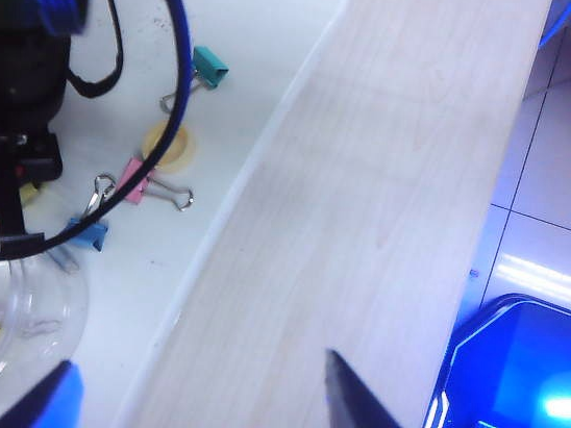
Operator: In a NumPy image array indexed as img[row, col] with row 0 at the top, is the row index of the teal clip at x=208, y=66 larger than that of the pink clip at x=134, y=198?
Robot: no
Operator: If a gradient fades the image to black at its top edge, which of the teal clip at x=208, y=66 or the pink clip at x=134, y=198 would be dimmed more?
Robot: the teal clip
